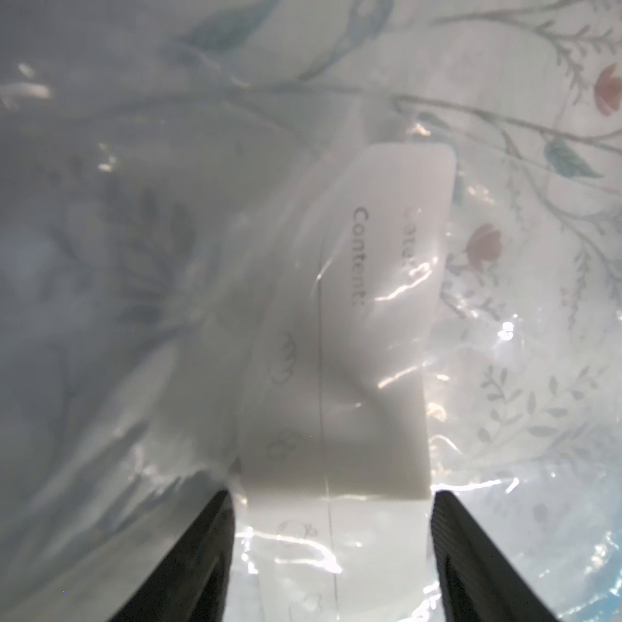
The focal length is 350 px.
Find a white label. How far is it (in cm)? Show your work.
Location: (333, 439)
Endpoints: (249, 375), (422, 387)
Apparent size = sqrt((422 - 249)^2 + (387 - 375)^2) = 173 px
Real size ≈ 4.9 cm
Distance from the camera = focal length * real size / apparent size = 350 * 4.9 / 173 = 9.9 cm
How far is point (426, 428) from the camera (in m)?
0.108
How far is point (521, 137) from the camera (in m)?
0.093
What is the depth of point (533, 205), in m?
0.099
